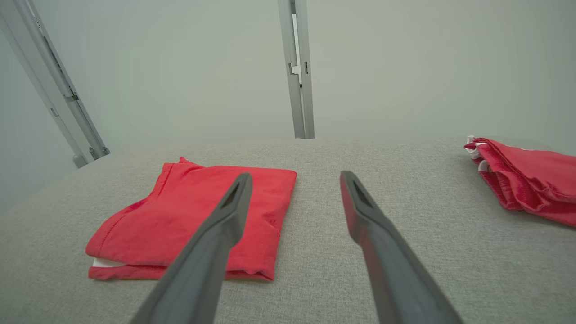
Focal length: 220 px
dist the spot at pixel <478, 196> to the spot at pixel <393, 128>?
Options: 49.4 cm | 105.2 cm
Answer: 49.4 cm
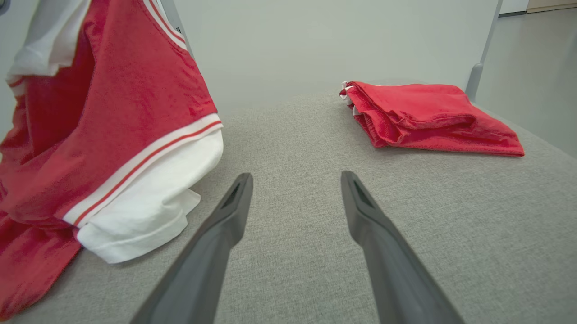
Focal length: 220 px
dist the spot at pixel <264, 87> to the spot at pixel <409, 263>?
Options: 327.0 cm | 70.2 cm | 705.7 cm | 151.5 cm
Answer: 70.2 cm
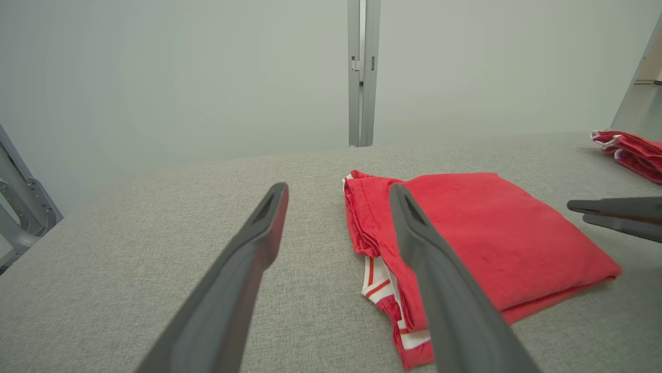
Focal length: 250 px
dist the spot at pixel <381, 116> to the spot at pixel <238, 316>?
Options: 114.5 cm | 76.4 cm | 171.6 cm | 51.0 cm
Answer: 76.4 cm
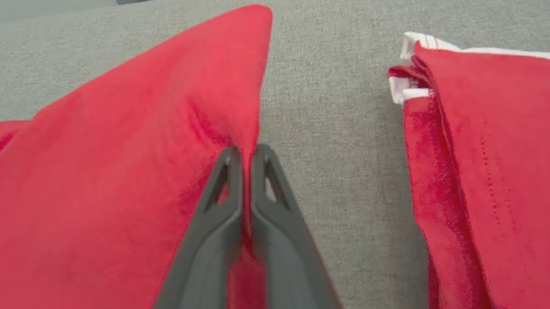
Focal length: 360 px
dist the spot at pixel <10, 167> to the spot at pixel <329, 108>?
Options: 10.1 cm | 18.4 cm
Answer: 18.4 cm
